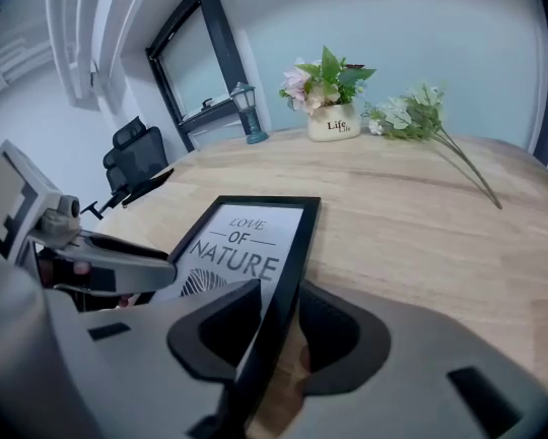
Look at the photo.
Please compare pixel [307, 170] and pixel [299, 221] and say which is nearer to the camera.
Pixel [299, 221]
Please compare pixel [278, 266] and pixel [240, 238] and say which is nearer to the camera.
Pixel [278, 266]
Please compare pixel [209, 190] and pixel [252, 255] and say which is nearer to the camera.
Pixel [252, 255]
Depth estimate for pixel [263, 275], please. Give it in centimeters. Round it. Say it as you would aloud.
Thirteen centimetres
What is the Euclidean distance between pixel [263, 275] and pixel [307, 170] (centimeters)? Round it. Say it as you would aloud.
Eighteen centimetres
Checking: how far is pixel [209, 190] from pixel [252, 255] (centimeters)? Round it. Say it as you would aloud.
Twenty centimetres
